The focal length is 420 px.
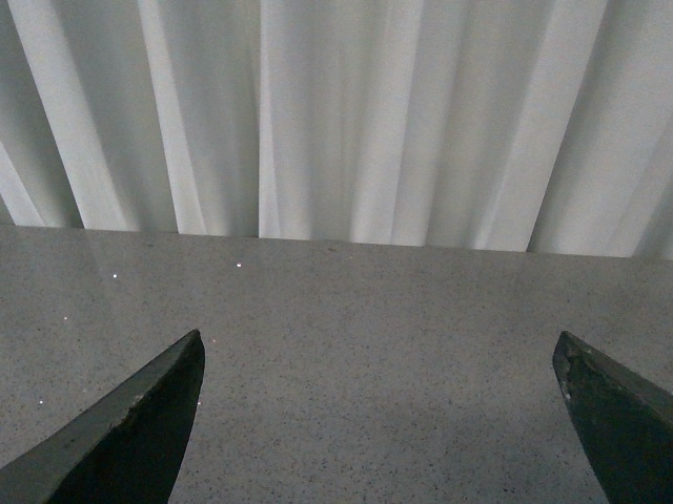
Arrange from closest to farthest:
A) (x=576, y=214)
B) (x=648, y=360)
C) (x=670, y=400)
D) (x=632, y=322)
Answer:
1. (x=670, y=400)
2. (x=648, y=360)
3. (x=632, y=322)
4. (x=576, y=214)

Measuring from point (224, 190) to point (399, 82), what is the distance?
0.303 meters

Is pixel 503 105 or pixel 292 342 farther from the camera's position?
pixel 503 105

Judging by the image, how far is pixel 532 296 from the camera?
573 millimetres

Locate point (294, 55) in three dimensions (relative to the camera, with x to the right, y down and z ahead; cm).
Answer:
(-5.1, -25.1, 51.6)

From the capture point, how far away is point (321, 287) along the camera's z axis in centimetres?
57.9

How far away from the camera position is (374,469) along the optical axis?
351 millimetres

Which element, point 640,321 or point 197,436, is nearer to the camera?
point 197,436

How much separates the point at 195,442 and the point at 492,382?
0.977 feet

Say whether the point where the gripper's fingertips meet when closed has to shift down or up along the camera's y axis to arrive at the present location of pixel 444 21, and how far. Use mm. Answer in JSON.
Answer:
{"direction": "up", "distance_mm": 303}

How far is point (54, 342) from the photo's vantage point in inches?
18.47

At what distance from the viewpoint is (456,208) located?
0.657 metres

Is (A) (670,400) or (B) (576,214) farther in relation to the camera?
(B) (576,214)

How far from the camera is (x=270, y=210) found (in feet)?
2.132

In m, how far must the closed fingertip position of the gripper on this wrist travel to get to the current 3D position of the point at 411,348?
0.393

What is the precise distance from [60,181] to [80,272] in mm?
178

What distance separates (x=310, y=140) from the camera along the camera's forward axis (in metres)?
0.589

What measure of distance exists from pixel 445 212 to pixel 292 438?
426 mm

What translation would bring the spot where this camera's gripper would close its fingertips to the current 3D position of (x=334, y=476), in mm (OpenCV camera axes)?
(-10, 159, 243)

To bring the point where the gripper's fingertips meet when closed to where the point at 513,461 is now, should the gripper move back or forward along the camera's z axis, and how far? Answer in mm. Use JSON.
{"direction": "forward", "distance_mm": 258}

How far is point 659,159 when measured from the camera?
0.573 metres

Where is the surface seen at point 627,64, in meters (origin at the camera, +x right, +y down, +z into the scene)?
(0.359, -0.239, 0.512)

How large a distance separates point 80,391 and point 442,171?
1.726 feet

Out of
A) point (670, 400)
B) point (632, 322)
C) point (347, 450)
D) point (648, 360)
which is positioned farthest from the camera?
point (632, 322)

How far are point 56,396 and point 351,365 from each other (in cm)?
29.4

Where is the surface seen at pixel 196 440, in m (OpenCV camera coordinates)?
(-0.124, 0.162, 0.370)

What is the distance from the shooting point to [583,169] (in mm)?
598
